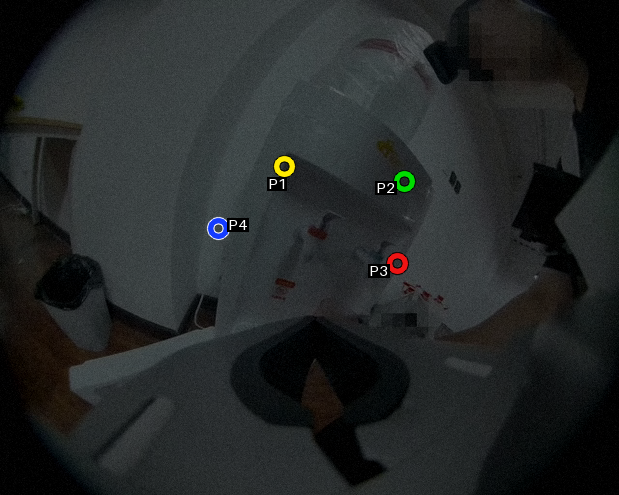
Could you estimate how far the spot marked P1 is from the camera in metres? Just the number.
0.153
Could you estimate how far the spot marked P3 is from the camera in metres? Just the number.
0.267
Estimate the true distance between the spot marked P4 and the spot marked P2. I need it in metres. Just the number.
0.603
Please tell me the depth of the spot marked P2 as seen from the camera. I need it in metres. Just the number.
0.194
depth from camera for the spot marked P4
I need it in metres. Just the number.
0.513
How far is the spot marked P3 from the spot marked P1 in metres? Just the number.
0.265
